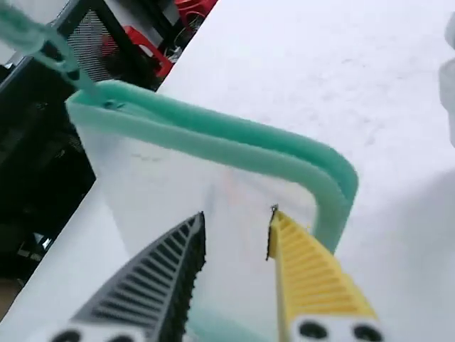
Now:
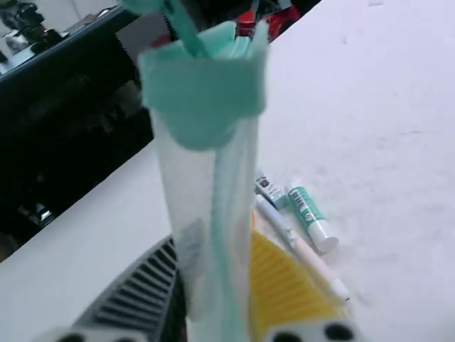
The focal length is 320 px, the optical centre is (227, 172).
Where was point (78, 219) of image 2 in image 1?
[75, 232]
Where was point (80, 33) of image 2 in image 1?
[20, 66]
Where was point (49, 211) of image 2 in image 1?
[48, 239]
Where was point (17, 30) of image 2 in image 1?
out of view
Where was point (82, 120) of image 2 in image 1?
[49, 145]
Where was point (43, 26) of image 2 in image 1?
out of view
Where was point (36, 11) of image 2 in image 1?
out of view
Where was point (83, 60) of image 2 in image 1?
[31, 89]
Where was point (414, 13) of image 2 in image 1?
out of view
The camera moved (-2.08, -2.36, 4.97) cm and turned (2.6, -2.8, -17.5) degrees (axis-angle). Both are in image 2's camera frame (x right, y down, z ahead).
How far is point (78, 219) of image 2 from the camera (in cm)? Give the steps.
Match in image 1: (75, 232)
Lens distortion: small
With the camera's turn undone = (75, 232) rotated by (-2.6, 2.8, 17.5) degrees = (80, 200)
Shift in y = 200 - 219 = -19 px
Pixels from centre = 200 - 172 = 28 px
Depth = (focal length * move down - pixels from centre * move ahead) / shift = (320 * (-2.36) - 28 * 4.97) / (-19) = (-755.2 - 139.16) / (-19) = -894.36 / (-19) = 47.1 cm
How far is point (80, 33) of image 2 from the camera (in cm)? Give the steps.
Match in image 1: (20, 66)
Lens distortion: small
With the camera's turn undone = (20, 66) rotated by (-2.6, 2.8, 17.5) degrees = (82, 32)
Shift in x = 82 - 80 = 2 px, too small to triangulate
Estimated depth ≈ 46.2 cm
